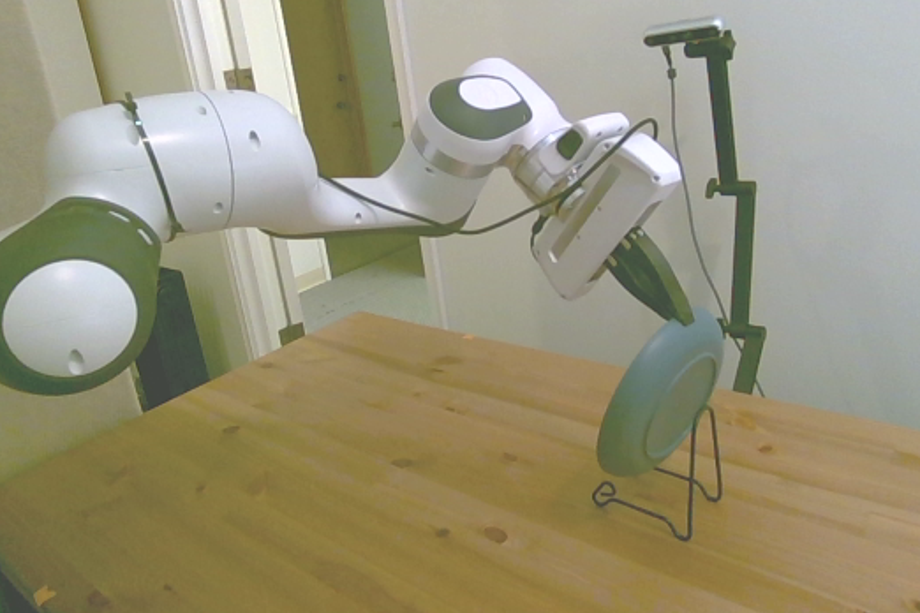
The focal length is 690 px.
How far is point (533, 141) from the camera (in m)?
0.695
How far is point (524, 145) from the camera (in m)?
0.699
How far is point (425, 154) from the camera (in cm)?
67.3
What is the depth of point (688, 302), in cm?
64.8
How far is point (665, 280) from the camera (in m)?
0.648
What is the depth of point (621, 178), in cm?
64.2
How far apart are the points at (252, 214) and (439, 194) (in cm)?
20.7
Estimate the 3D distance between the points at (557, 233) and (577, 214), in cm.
3.8
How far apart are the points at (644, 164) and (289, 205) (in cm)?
31.0
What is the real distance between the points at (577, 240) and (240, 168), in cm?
34.6
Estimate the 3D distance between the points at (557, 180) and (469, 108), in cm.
11.3
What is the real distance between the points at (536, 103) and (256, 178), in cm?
31.4
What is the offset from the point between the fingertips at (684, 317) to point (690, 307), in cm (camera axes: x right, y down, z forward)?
0.4, -1.0, -0.2
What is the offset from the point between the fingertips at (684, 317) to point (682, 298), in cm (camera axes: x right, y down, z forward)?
-0.2, -1.8, 0.0
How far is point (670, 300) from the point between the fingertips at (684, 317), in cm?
2.4
